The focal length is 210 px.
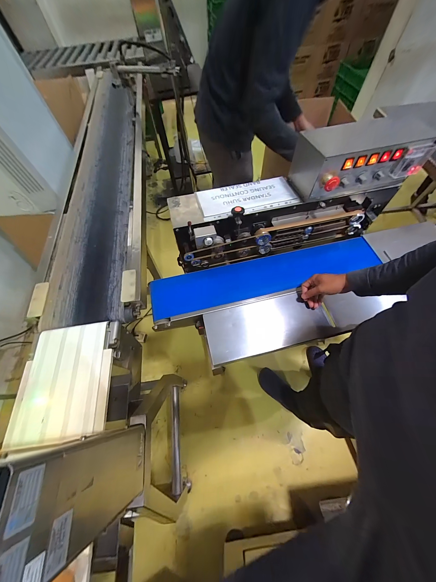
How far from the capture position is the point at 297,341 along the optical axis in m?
0.576

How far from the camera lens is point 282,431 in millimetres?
1130

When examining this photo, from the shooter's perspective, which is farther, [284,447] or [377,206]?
[284,447]

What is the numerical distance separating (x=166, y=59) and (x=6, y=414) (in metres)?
2.188

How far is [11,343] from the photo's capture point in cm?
129.7

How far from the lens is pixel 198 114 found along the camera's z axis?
854mm

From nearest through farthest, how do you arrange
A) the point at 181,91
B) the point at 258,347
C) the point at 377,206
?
the point at 258,347 < the point at 377,206 < the point at 181,91

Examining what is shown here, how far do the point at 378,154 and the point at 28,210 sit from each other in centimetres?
158.1

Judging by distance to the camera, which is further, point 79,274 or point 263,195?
point 79,274

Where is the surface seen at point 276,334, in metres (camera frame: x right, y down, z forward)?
(0.167, 0.122, 0.587)

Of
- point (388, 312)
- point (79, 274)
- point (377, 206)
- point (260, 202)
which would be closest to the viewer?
point (388, 312)

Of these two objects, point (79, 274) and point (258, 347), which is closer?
point (258, 347)

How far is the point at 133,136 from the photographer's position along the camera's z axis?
1277 mm

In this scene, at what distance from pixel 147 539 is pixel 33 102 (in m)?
2.342

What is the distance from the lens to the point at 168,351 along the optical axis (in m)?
1.361

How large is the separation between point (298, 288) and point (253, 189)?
34.5cm

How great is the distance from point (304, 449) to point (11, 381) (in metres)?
1.763

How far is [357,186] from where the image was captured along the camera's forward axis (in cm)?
61.6

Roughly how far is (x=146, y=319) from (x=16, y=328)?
0.833 m

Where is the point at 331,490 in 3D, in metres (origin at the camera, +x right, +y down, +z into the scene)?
(0.540, 0.952, 0.987)

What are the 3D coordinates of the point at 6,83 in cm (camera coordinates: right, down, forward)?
(-114.9, -112.7, 112.5)

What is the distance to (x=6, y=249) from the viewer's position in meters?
1.368

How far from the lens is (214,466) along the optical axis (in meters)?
1.072
